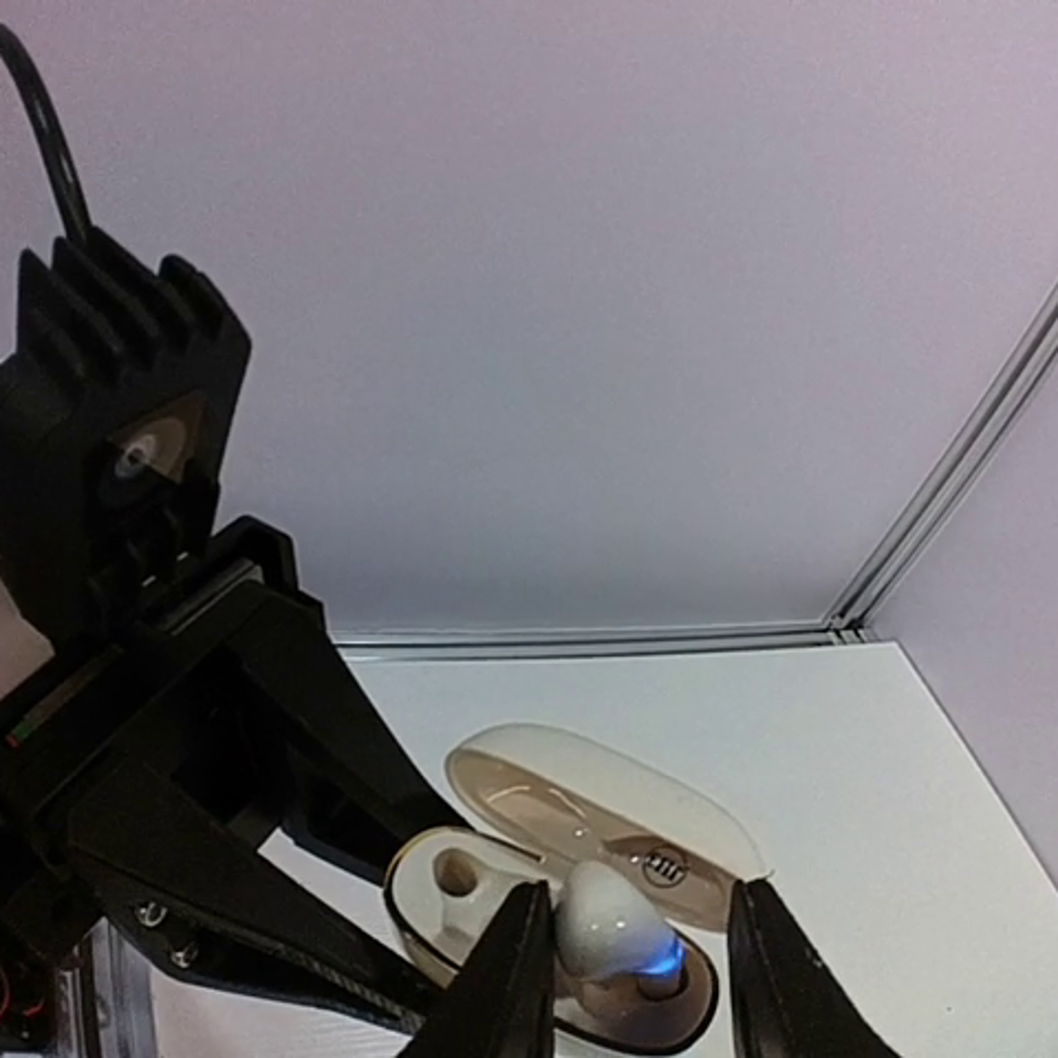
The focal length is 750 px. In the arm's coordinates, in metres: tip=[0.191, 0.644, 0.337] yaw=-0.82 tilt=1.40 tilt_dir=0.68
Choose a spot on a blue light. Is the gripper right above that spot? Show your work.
Blue light: at (668, 964)
Where the gripper would land: (638, 917)
Offset right in the image ≈ 0.006 m
Offset up in the image ≈ -0.005 m
Image right, in the arm's axes = (cos(yaw), sin(yaw)) = (cos(-0.82), sin(-0.82)) = (0.682, -0.731)
Image up, in the arm's axes = (-sin(yaw), cos(yaw)) = (0.731, 0.682)
Move = offset right × image right + offset up × image up = 0.006 × (0.682, -0.731) + (-0.005) × (0.731, 0.682) = (0.000, -0.008) m
Goal = tip + move = (0.191, 0.644) + (0.000, -0.008) = (0.191, 0.636) m
Distance to move = √(0.000² + (-0.008)²) = 0.008 m
Lined up (within 0.02 m)? 0.008 < 0.02, so yes
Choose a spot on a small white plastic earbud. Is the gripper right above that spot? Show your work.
Small white plastic earbud: at (611, 935)
Where the gripper would land: (638, 917)
Offset right in the image ≈ -0.004 m
Offset up in the image ≈ -0.003 m
Image right, in the arm's axes = (cos(yaw), sin(yaw)) = (cos(-0.82), sin(-0.82)) = (0.682, -0.731)
Image up, in the arm's axes = (-sin(yaw), cos(yaw)) = (0.731, 0.682)
Move = offset right × image right + offset up × image up = -0.004 × (0.682, -0.731) + (-0.003) × (0.731, 0.682) = (-0.005, 0.001) m
Goal = tip + move = (0.191, 0.644) + (-0.005, 0.001) = (0.186, 0.645) m
Distance to move = √((-0.005)² + 0.001²) = 0.005 m
Lined up (within 0.02 m)? 0.005 < 0.02, so yes
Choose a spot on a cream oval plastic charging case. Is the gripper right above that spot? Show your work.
Cream oval plastic charging case: at (567, 803)
Where the gripper would land: (638, 917)
Offset right in the image ≈ -0.011 m
Offset up in the image ≈ 0.019 m
Image right, in the arm's axes = (cos(yaw), sin(yaw)) = (cos(-0.82), sin(-0.82)) = (0.682, -0.731)
Image up, in the arm's axes = (-sin(yaw), cos(yaw)) = (0.731, 0.682)
Move = offset right × image right + offset up × image up = -0.011 × (0.682, -0.731) + 0.019 × (0.731, 0.682) = (0.006, 0.021) m
Goal = tip + move = (0.191, 0.644) + (0.006, 0.021) = (0.197, 0.665) m
Distance to move = √(0.006² + 0.021²) = 0.022 m
Lined up (within 0.02 m)? 0.022 ≥ 0.02, so no
